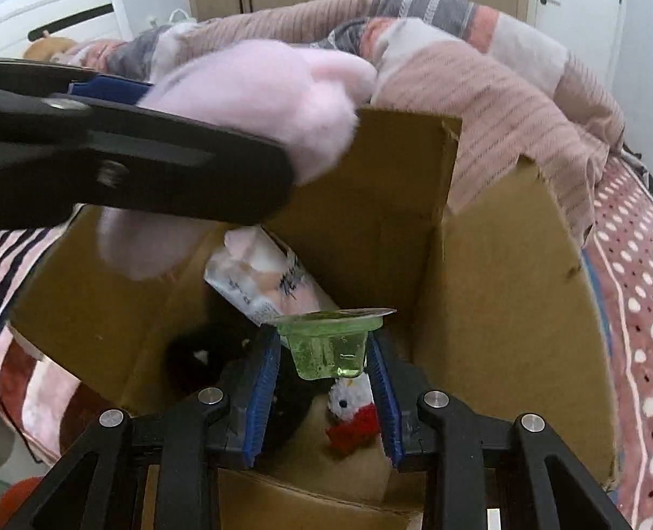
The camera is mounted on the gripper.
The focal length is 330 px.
The white-and-red plush at (350, 410) is at a depth of 19.8 centimeters.
The depth of the black plush at (200, 359) is 15.9 centimeters.
Depth comparison of the box at (506, 287) and the toy at (260, 100): the farther is the box.
